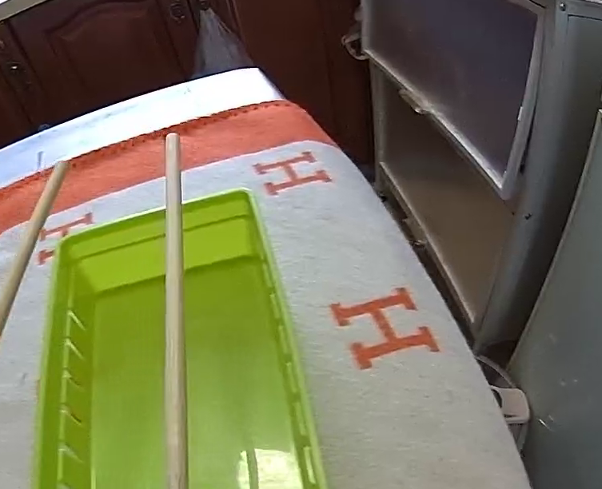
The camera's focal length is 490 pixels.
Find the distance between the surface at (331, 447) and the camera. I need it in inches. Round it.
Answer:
It's roughly 8 inches from the lens.
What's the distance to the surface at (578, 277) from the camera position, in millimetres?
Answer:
The depth is 583 millimetres.
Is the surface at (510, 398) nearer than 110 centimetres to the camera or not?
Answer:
Yes
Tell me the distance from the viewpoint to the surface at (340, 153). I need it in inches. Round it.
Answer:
It's roughly 15 inches from the lens.
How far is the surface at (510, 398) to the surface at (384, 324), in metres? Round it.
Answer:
Approximately 0.64 metres.
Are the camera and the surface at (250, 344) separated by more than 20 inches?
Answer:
No
